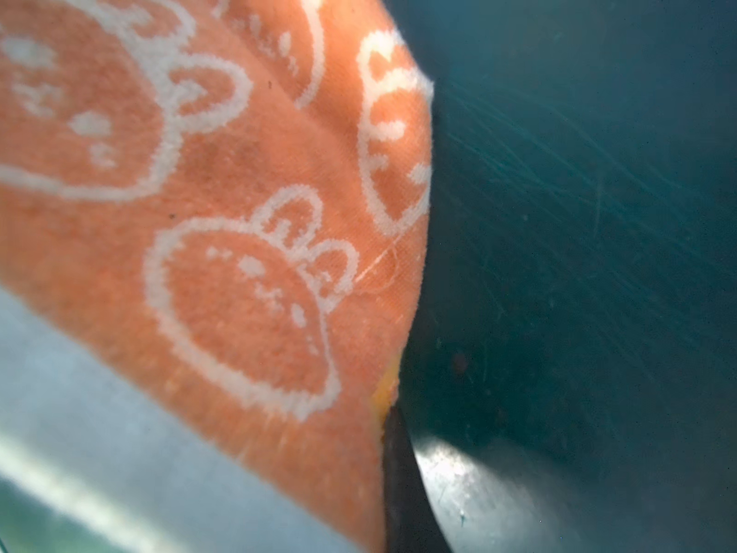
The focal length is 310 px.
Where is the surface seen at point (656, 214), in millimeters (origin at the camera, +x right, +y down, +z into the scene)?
(83, -17, 91)

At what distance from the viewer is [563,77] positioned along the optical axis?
0.096m

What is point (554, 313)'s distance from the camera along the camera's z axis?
0.101 m

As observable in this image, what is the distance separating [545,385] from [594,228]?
0.049 metres

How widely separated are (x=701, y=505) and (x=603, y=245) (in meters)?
0.072

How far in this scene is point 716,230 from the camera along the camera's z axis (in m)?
0.086

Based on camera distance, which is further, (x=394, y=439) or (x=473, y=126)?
(x=473, y=126)

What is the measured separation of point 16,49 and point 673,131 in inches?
6.09

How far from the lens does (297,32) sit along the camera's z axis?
0.097m

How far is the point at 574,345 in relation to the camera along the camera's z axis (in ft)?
0.327

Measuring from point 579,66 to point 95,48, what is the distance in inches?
5.02

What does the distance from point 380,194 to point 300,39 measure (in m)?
0.054

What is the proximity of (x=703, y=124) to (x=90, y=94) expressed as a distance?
15.0 cm

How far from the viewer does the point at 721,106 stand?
0.085 m

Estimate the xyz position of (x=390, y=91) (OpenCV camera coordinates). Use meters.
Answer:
(0.008, -0.059, 0.103)

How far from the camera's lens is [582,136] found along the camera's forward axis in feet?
0.314

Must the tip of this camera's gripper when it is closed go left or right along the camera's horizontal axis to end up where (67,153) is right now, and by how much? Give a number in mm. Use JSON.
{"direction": "left", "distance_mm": 52}

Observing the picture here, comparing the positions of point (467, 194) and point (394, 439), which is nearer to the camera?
point (394, 439)

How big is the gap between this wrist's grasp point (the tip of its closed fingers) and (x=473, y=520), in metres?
0.054

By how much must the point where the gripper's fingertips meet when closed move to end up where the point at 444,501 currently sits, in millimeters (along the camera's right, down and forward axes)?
(30, 30, 19)

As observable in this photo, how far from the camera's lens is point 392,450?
0.263 feet

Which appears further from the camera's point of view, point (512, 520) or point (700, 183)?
point (512, 520)

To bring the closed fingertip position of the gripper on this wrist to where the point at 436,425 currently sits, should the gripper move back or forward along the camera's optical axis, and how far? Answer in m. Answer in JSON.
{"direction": "forward", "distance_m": 0.018}

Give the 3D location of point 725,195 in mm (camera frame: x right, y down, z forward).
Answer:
(97, -21, 85)

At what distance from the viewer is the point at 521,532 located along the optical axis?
10.8 centimetres
